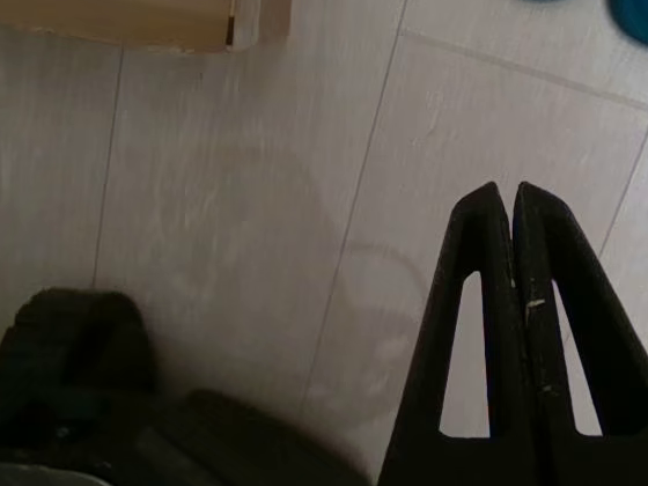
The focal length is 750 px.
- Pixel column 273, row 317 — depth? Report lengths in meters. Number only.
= 0.687
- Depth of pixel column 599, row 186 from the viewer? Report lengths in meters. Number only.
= 0.575
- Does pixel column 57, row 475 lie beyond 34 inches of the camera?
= No.
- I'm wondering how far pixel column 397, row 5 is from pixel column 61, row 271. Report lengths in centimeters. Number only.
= 38.8
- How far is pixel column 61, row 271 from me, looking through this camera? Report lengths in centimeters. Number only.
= 72.0
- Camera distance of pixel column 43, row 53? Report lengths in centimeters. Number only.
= 64.2
